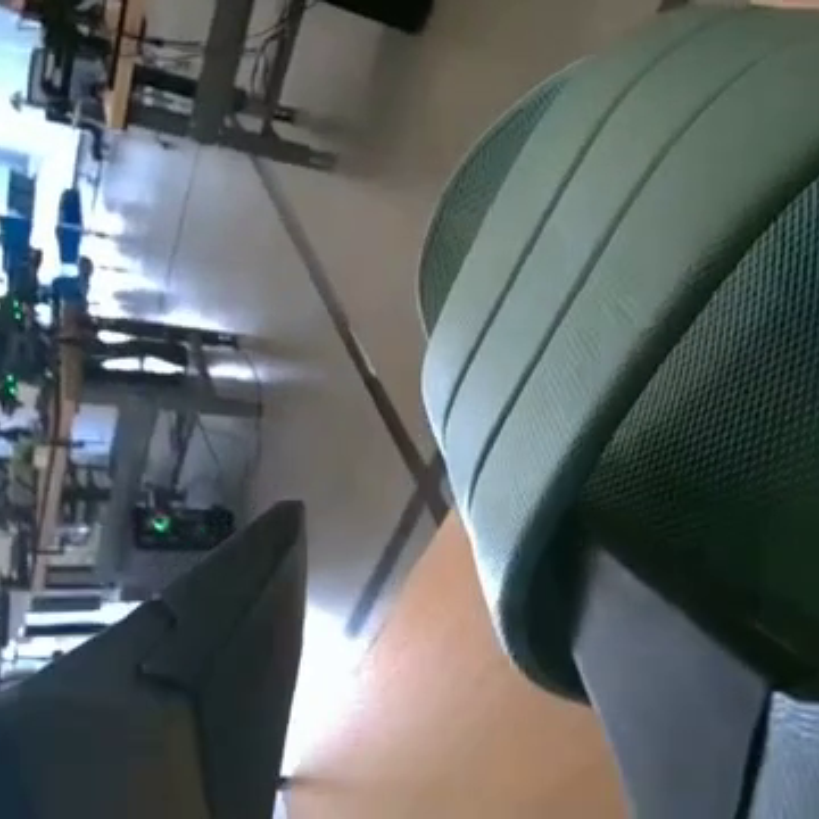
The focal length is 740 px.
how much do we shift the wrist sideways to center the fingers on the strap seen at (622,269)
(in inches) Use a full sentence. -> The left-right offset of the strap seen at (622,269) with respect to the end effector is 0.7 inches to the right.
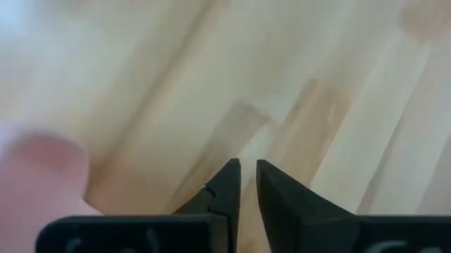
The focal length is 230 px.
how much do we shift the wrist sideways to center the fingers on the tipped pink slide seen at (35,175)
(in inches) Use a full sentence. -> The left-right offset of the tipped pink slide seen at (35,175) with respect to the end effector is 5.7 inches to the left.
